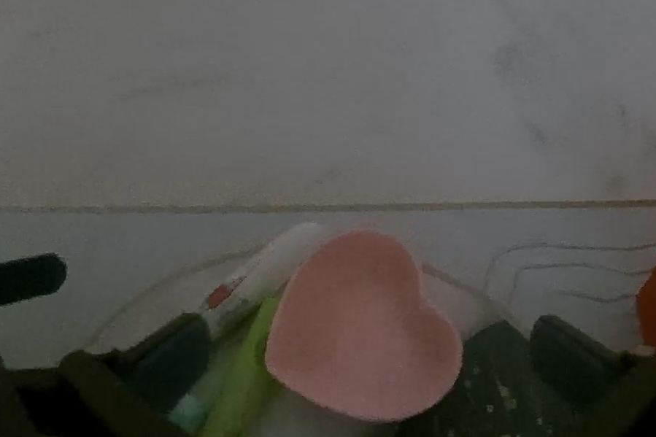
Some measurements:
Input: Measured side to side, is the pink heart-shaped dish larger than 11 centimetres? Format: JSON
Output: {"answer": false}
